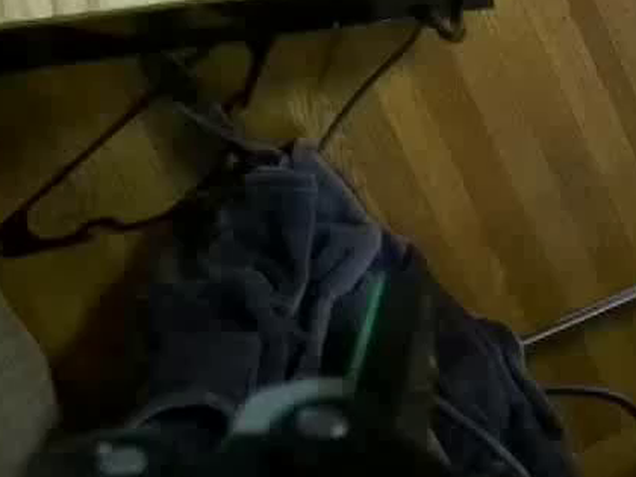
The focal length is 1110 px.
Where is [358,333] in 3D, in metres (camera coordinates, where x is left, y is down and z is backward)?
(-0.045, 0.101, -1.196)

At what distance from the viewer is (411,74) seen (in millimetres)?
1333

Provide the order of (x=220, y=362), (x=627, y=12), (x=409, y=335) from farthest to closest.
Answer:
(x=627, y=12), (x=220, y=362), (x=409, y=335)

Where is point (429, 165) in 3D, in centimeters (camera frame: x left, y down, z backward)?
(-13.5, -8.9, -134.5)

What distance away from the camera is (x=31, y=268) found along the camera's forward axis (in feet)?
4.561

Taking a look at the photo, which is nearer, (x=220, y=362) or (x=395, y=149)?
(x=220, y=362)

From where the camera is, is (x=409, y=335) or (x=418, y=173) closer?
(x=409, y=335)

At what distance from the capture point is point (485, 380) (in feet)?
3.848

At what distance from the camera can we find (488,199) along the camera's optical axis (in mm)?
1345

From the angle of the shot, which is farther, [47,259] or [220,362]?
[47,259]

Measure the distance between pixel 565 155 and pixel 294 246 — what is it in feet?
1.186

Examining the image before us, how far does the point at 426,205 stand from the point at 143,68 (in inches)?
14.38

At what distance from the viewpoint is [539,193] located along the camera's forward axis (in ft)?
4.398

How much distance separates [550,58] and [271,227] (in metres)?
0.398

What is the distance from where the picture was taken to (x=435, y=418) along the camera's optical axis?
3.586 ft

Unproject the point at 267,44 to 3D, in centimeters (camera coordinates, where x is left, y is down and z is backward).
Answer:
(5.7, -22.8, -132.9)

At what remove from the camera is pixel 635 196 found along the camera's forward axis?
52.47 inches

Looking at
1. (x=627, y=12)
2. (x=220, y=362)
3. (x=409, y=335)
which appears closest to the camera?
(x=409, y=335)

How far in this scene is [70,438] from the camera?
1299 mm

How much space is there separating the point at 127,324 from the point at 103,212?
0.136 metres

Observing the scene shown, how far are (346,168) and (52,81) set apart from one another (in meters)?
0.350

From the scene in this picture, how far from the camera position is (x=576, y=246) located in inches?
52.96

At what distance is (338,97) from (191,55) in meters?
0.176
